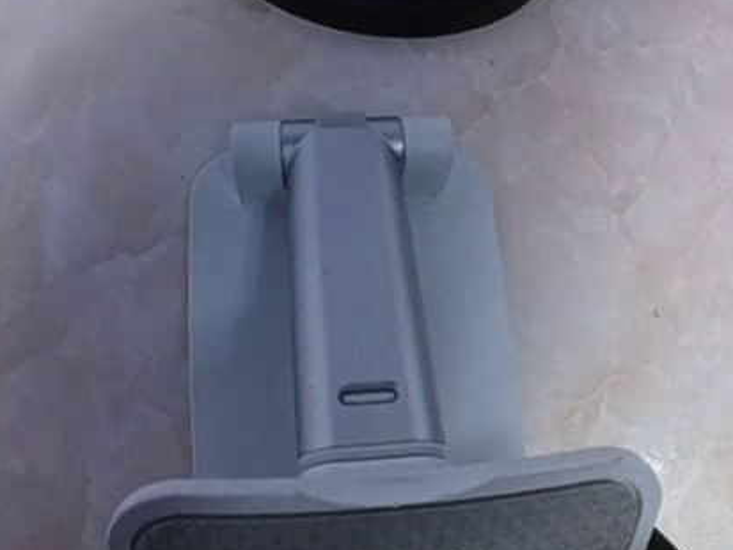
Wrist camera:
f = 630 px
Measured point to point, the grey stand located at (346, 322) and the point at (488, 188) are 3 inches apart.
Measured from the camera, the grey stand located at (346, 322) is 4 inches away.
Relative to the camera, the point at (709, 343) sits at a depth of 6 inches.
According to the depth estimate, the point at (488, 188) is 6 inches from the camera.
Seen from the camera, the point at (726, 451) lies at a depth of 5 inches.
